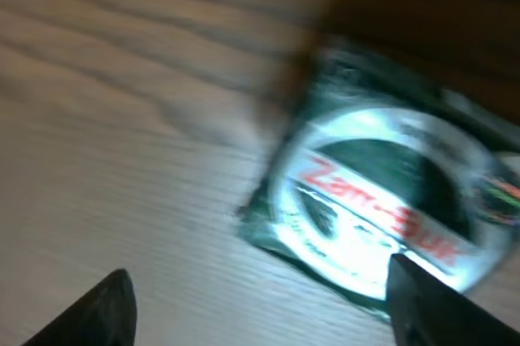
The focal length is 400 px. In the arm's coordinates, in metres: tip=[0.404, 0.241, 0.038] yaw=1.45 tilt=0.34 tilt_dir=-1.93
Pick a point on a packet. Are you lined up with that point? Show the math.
Packet: at (410, 176)
Going straight down, the gripper lands at: (270, 250)
Gap right in the image ≈ 0.034 m
Gap up in the image ≈ 0.029 m
Image right, in the arm's axes = (cos(yaw), sin(yaw)) = (cos(1.45), sin(1.45)) = (0.121, 0.993)
Image up, in the arm's axes = (-sin(yaw), cos(yaw)) = (-0.993, 0.121)
Move = gap right · image right + gap up · image up = 0.034 · (0.121, 0.993) + 0.029 · (-0.993, 0.121) = (-0.025, 0.037) m
Target = tip + move = (0.404, 0.241) + (-0.025, 0.037) = (0.379, 0.278) m
Length of the move = √((-0.025)² + 0.037²) = 0.045 m
Lined up (within 0.02 m)? 0.045 ≥ 0.02, so no
